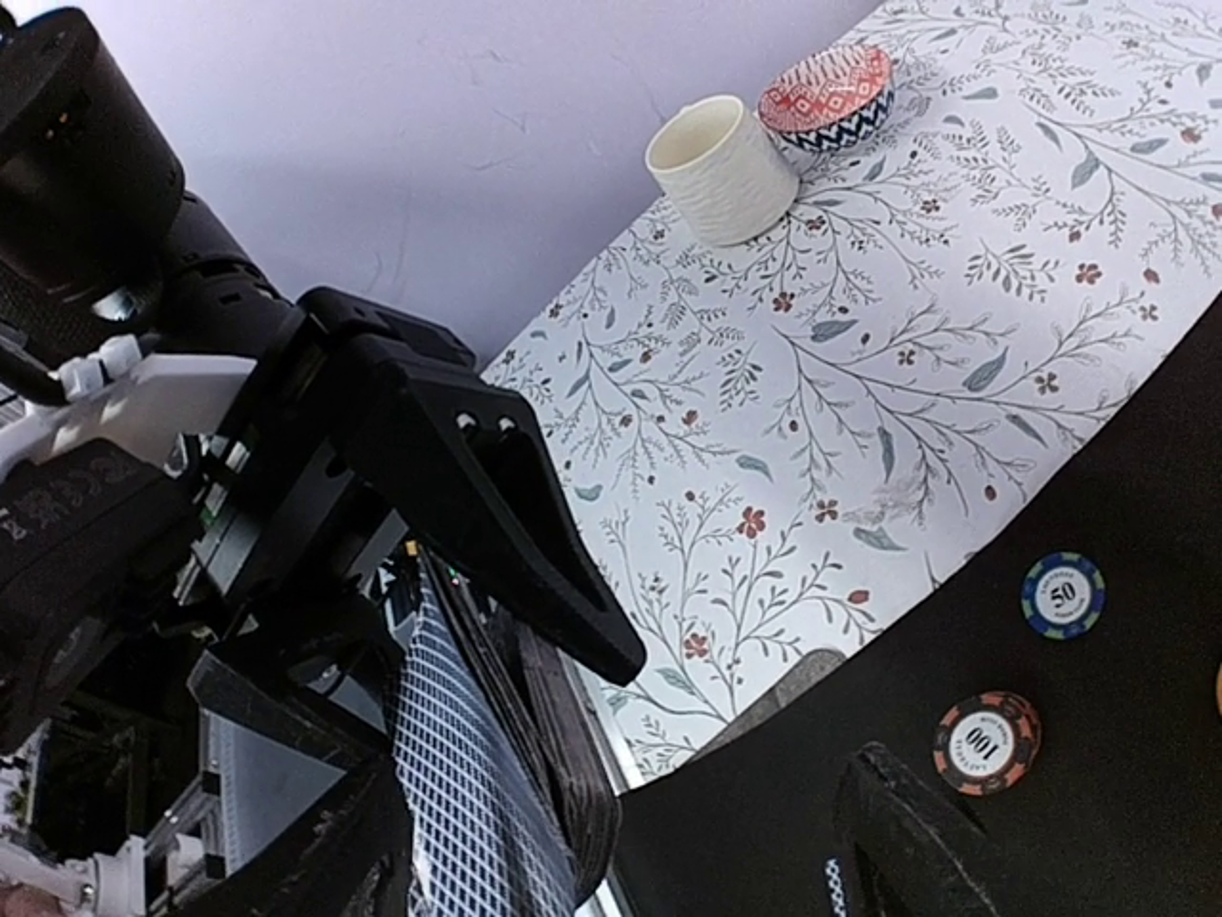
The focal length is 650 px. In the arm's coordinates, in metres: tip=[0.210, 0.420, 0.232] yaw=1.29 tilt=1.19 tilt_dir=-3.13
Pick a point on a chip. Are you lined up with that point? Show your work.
Chip: pixel (1062, 587)
Where the gripper would land, going straight down: (623, 788)
Offset right in the picture ≈ 0.086 m
Offset up in the picture ≈ 0.080 m
Picture right, in the arm's axes = (cos(yaw), sin(yaw)) = (cos(1.29), sin(1.29)) = (0.277, 0.961)
Picture up, in the arm's axes = (-sin(yaw), cos(yaw)) = (-0.961, 0.277)
Move = offset right · picture right + offset up · picture up = 0.086 · (0.277, 0.961) + 0.080 · (-0.961, 0.277) = (-0.053, 0.105) m
New position = tip + move = (0.210, 0.420) + (-0.053, 0.105) = (0.157, 0.525) m
Length of the move = √((-0.053)² + 0.105²) = 0.118 m
Lined up (within 0.02 m)? 0.118 ≥ 0.02, so no
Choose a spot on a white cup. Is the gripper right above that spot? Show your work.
White cup: pixel (715, 161)
Where the gripper would land, going straight down: (623, 788)
Offset right in the picture ≈ -0.003 m
Offset up in the picture ≈ 0.410 m
Picture right, in the arm's axes = (cos(yaw), sin(yaw)) = (cos(1.29), sin(1.29)) = (0.277, 0.961)
Picture up, in the arm's axes = (-sin(yaw), cos(yaw)) = (-0.961, 0.277)
Move = offset right · picture right + offset up · picture up = -0.003 · (0.277, 0.961) + 0.410 · (-0.961, 0.277) = (-0.395, 0.111) m
New position = tip + move = (0.210, 0.420) + (-0.395, 0.111) = (-0.185, 0.531) m
Length of the move = √((-0.395)² + 0.111²) = 0.410 m
Lined up (within 0.02 m)? 0.410 ≥ 0.02, so no
